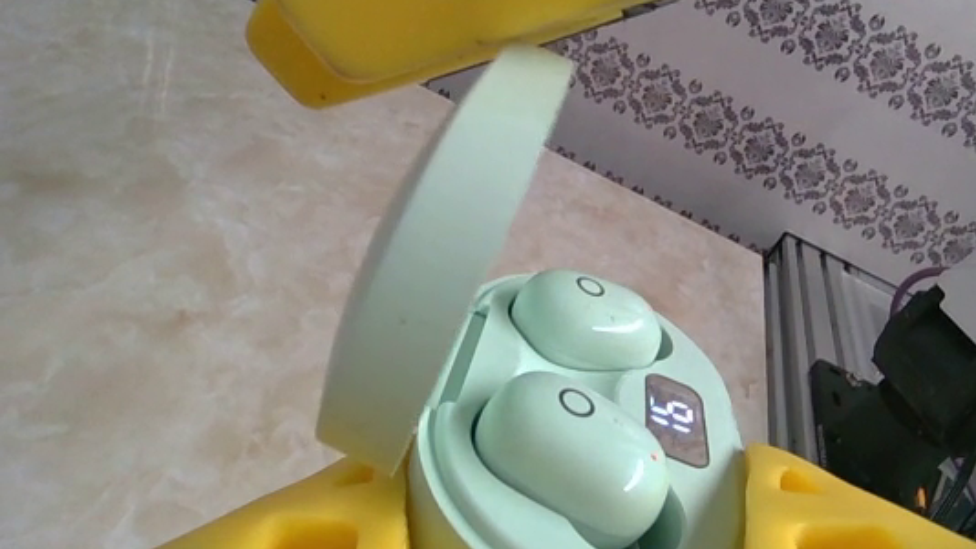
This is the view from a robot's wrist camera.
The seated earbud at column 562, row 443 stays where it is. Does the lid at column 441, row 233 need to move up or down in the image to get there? Down
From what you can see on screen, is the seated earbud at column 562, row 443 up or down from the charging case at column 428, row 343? Down
